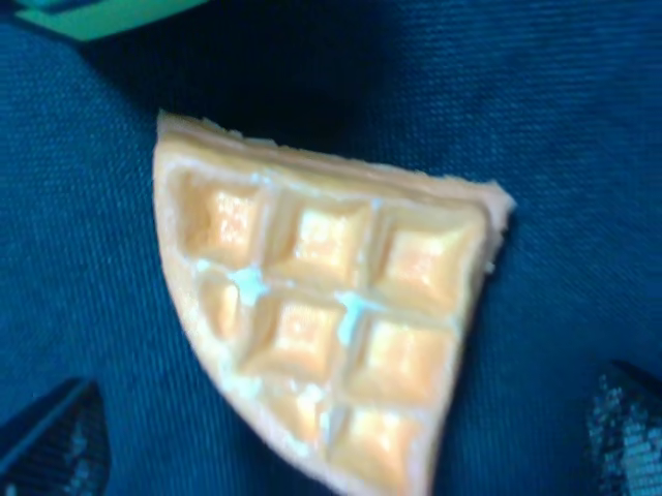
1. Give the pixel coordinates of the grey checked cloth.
not in frame
2. At which pixel can you see the dark cloth, and how far away, in meters?
(579, 135), 0.161 metres
3. Find the waffle wedge and give the pixel.
(326, 342)
4. What's the camera depth reading for the spot at pixel (74, 196)? Answer in meters. Number only.
0.168
